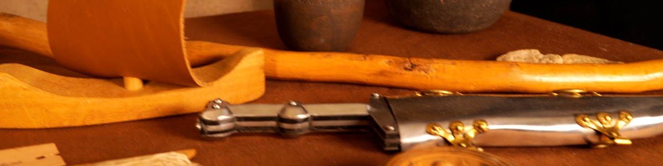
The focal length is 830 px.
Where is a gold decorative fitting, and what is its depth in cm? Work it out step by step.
Pixel: (459, 133)
Edges: (425, 130), (487, 130)
Size in the image = 487 − 425 = 62 px
True size ≈ 3.9 cm
Distance = focal length × true size / size in the image = 830 × 3.9 / 62 = 52.2 cm
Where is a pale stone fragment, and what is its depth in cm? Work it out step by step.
Pixel: (550, 57)
Edges: (497, 57), (623, 62)
Size in the image = √((623 − 497)² + (62 − 57)²) = 126 px
True size ≈ 10.4 cm
Distance = focal length × true size / size in the image = 830 × 10.4 / 126 = 68.5 cm
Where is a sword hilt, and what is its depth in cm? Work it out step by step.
Pixel: (281, 119)
Edges: (198, 122), (367, 117)
Size in the image = √((367 − 198)² + (122 − 117)²) = 169 px
True size ≈ 10.9 cm
Distance = focal length × true size / size in the image = 830 × 10.9 / 169 = 53.5 cm
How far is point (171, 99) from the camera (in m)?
0.564
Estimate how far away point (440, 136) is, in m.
0.525
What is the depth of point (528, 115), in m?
0.540
